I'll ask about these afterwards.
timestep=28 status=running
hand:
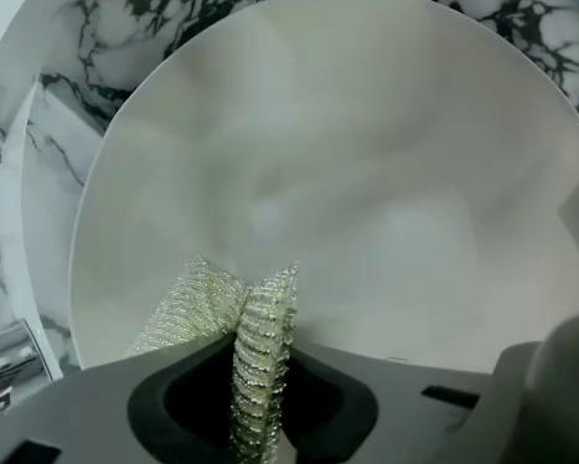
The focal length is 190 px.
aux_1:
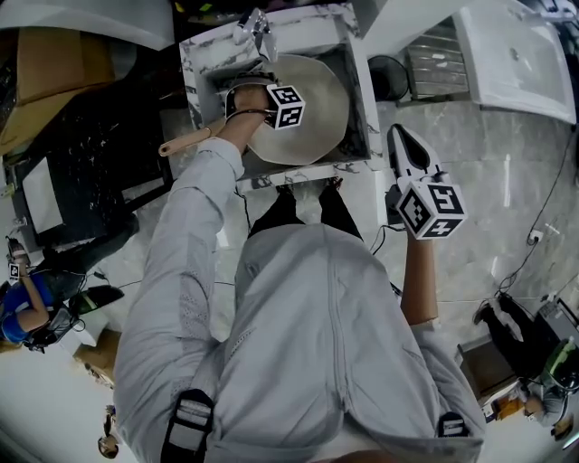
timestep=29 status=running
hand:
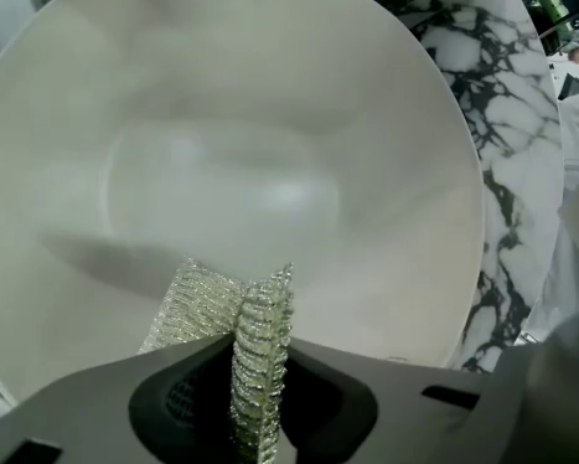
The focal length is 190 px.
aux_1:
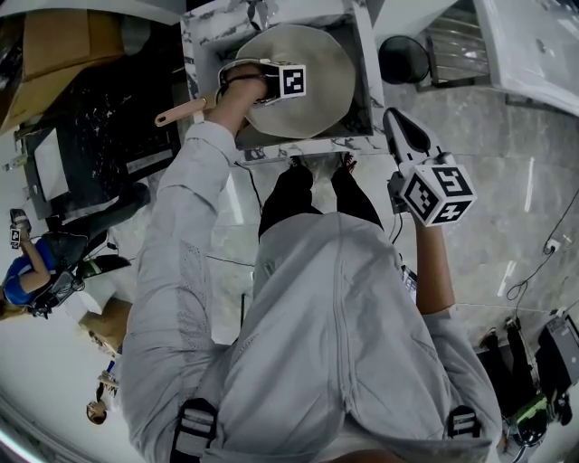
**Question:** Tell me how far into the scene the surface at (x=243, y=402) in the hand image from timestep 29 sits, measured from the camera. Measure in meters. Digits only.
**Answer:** 0.065

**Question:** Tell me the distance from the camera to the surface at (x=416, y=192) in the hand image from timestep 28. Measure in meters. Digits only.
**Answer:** 0.137

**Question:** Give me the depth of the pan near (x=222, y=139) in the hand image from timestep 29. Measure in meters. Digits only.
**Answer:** 0.132

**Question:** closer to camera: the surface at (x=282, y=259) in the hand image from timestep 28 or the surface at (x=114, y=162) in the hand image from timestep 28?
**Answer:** surface at (x=114, y=162) in the hand image from timestep 28

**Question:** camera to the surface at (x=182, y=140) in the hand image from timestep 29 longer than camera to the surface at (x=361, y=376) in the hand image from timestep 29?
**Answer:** Yes.

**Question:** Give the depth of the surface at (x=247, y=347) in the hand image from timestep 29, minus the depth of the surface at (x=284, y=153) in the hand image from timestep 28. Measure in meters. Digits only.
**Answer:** -0.062

